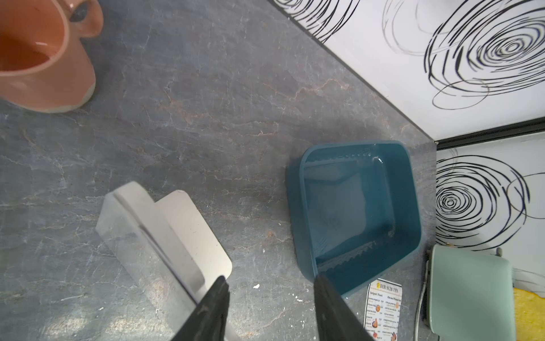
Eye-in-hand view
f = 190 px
How deep is the orange mug near (48, 81) relative to the fingertips, in the gripper's pointing direction? No need to be exact. 5 inches.
In the left-right direction, how far is the orange mug near (48, 81) from the fingers? No need to be exact. Left 8 inches.
